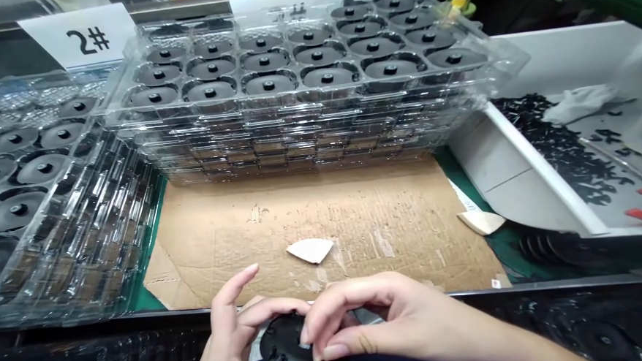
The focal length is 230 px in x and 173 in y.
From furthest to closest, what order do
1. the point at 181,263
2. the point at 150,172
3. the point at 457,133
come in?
the point at 457,133 → the point at 150,172 → the point at 181,263

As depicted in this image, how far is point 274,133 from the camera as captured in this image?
0.32 meters

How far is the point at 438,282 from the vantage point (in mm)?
323

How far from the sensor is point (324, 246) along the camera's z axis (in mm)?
327

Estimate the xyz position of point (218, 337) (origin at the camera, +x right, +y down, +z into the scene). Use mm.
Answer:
(-68, 141, 124)

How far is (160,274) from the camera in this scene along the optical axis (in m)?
0.27

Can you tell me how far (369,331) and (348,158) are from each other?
0.34 metres

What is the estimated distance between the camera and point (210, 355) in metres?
0.12

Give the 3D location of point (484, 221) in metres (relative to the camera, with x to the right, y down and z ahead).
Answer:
(0.236, 0.084, 0.382)

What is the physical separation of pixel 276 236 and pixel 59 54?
27.35 inches

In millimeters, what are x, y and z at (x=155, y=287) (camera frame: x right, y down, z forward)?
(-231, 198, 256)

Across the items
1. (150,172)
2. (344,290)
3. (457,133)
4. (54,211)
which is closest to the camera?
(344,290)

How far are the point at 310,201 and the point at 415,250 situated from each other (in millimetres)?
182

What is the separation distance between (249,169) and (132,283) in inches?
11.48

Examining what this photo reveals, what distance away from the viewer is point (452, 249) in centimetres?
35.5

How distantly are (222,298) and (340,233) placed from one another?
0.24 m

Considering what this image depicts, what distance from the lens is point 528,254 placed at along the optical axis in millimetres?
351

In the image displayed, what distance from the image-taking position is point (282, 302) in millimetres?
163

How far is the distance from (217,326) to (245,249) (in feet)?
0.64

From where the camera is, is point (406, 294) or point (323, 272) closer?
point (406, 294)

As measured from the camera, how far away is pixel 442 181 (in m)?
0.44

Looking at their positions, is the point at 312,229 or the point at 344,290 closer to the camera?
the point at 344,290
